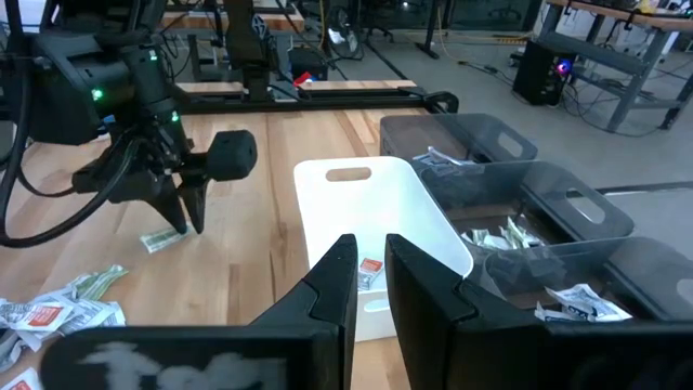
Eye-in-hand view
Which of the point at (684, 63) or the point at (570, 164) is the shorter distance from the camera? The point at (570, 164)
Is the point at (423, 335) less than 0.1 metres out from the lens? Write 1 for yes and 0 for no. 1
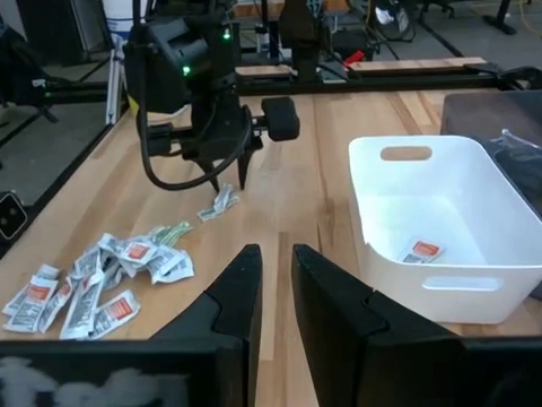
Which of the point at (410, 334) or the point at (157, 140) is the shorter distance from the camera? The point at (410, 334)
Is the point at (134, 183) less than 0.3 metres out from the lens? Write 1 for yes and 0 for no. 0
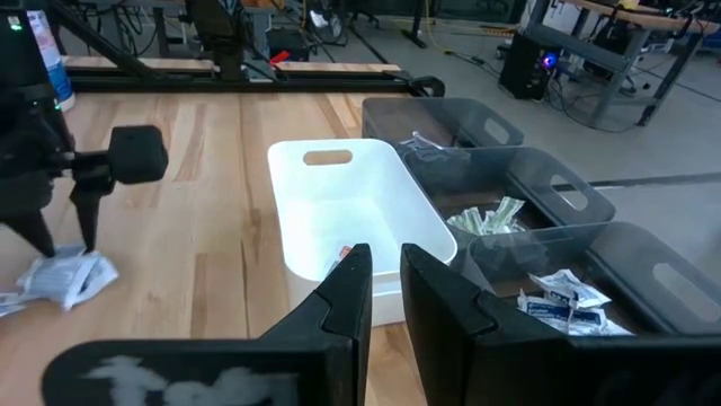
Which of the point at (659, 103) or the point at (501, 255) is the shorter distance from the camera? The point at (501, 255)
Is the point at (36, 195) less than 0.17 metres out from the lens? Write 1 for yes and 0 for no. 0
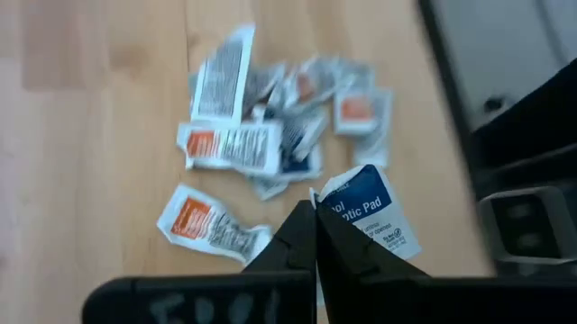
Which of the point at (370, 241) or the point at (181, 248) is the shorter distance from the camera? The point at (370, 241)
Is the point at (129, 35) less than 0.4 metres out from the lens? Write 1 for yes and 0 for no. 1
